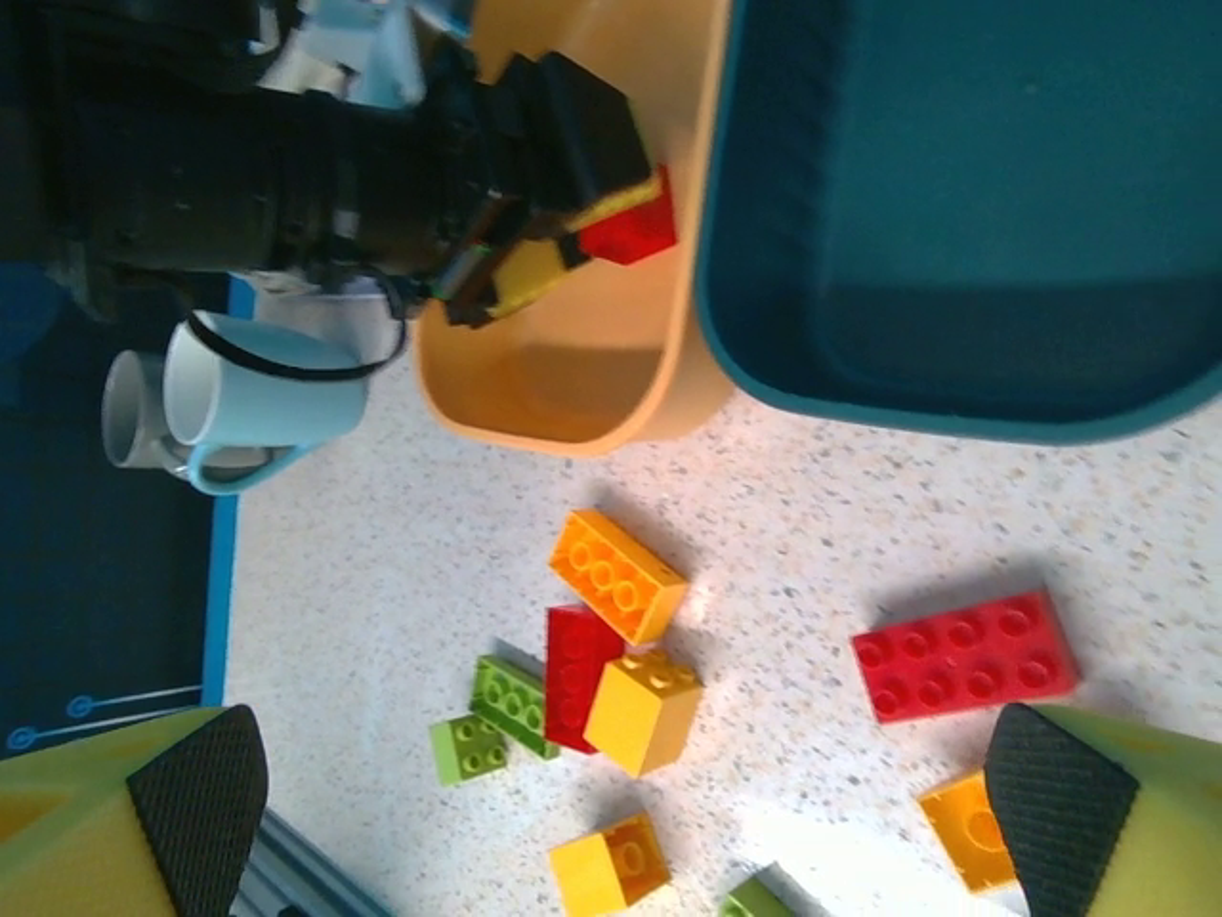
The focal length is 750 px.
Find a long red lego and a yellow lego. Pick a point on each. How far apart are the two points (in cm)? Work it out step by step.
Long red lego: pixel (990, 654), depth ≈ 23.7 cm
Yellow lego: pixel (608, 568), depth ≈ 33.9 cm
Offset across the image ≈ 12.3 cm
Depth offset = 33.9 - 23.7 = 10.2 cm
Total distance = sqrt(offset across the image^2 + depth offset^2) = sqrt(12.3^2 + 10.2^2) = 16.0 cm
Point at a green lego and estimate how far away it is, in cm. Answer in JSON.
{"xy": [506, 696], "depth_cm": 39.3}
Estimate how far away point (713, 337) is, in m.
0.253
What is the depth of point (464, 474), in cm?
44.2
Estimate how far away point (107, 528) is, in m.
0.641
